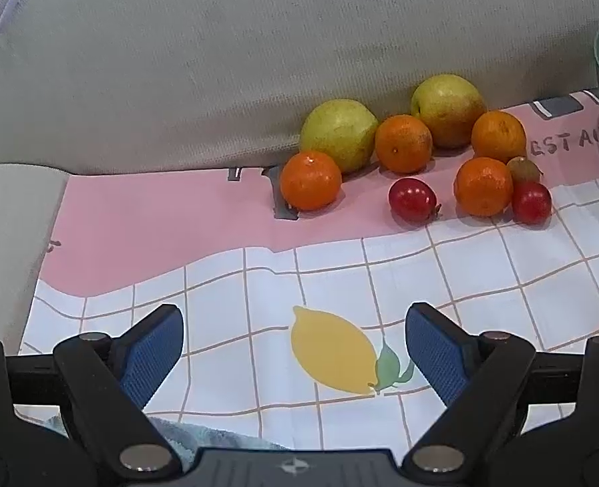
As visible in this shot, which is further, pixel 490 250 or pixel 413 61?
pixel 413 61

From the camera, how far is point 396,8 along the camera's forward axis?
14.56 inches

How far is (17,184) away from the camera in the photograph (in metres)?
0.380

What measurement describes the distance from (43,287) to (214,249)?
118 millimetres

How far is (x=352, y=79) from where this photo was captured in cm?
39.1

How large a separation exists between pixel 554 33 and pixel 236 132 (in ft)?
0.965

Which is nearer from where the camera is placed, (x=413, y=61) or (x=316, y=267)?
(x=316, y=267)

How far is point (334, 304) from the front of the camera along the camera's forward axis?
291 millimetres

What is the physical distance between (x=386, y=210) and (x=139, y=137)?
21.3 centimetres

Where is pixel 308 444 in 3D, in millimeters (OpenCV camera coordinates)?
(5, 99, 234)

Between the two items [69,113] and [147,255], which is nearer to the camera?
[147,255]

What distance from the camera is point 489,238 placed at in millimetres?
307

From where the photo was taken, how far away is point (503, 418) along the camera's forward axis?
7.2 cm

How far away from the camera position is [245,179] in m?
0.391

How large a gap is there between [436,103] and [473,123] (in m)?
0.033

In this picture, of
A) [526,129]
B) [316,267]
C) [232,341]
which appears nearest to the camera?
[232,341]

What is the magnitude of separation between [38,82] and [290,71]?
0.218m

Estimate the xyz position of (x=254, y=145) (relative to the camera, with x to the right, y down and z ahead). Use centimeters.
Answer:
(-3.7, -8.0, 40.9)

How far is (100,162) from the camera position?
0.412 metres

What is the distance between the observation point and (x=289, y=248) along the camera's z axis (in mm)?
325

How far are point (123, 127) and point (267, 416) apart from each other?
10.76 inches

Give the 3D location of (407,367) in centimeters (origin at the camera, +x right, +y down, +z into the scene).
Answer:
(5.8, 6.7, 26.3)

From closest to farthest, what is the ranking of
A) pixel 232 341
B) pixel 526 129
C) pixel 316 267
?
pixel 232 341 < pixel 316 267 < pixel 526 129
